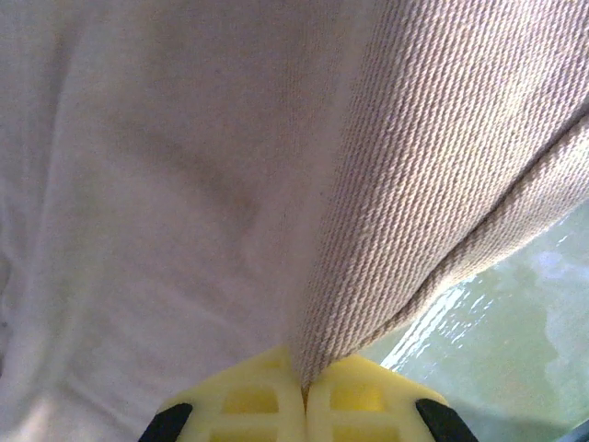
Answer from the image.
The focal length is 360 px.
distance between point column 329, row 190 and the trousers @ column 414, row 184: 1.9 cm
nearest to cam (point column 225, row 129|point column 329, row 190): Point column 329, row 190
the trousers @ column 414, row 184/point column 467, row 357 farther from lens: Point column 467, row 357
